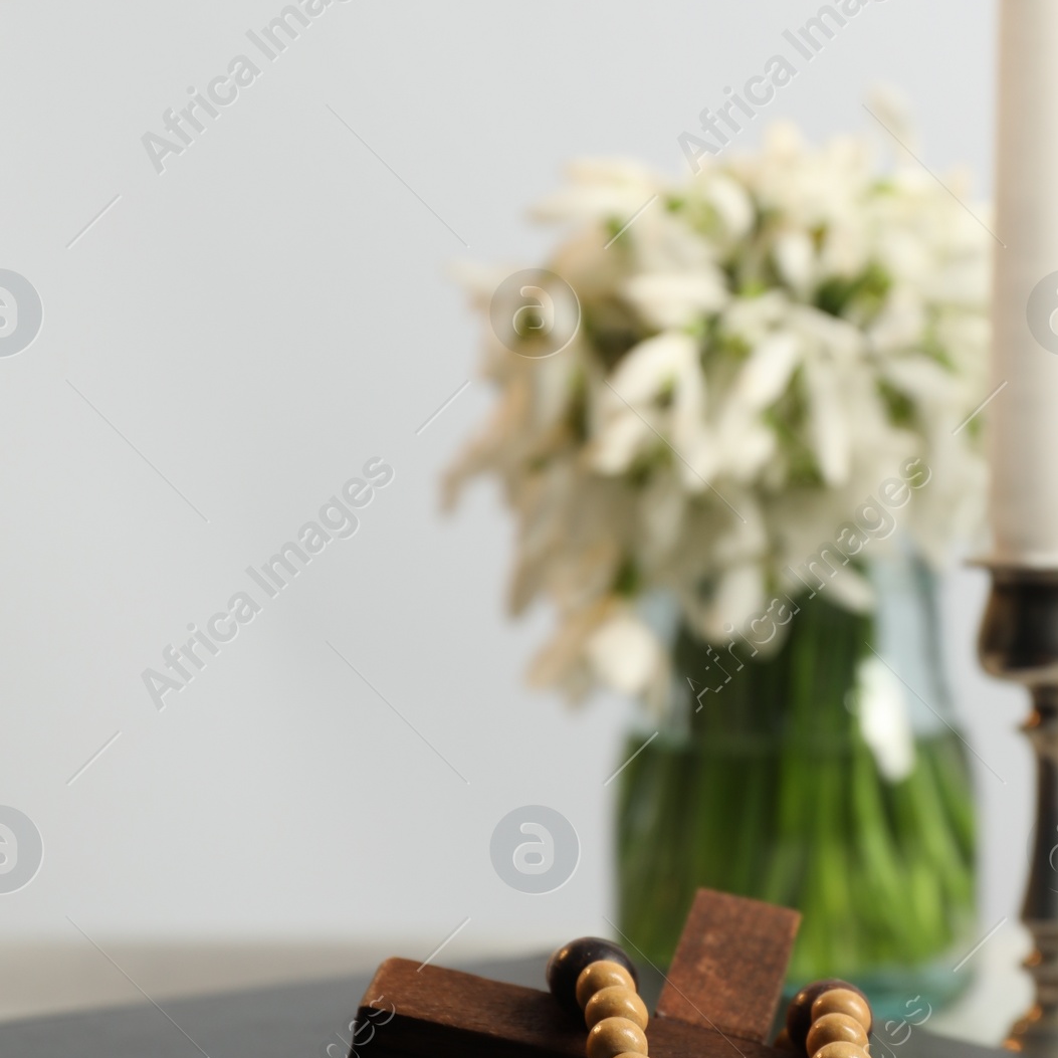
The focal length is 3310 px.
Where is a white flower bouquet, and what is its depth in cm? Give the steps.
Pixel: (758, 524)
Endpoints: (721, 156), (808, 966)
Span in the image = sqrt((808 - 721)**2 + (966 - 156)**2) = 815 px
True span ~ 18.3 cm
Depth = focal length * true span / span in the image = 3310 * 18.3 / 815 = 74.3 cm
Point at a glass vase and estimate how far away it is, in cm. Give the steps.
Pixel: (815, 793)
Endpoints: (801, 604), (830, 971)
Span in the image = sqrt((830 - 801)**2 + (971 - 604)**2) = 368 px
True span ~ 8.3 cm
Depth = focal length * true span / span in the image = 3310 * 8.3 / 368 = 74.7 cm
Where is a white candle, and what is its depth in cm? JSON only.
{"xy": [1056, 95], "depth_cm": 64.1}
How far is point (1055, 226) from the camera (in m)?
0.640
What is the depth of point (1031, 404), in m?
0.643
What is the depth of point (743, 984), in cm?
56.4
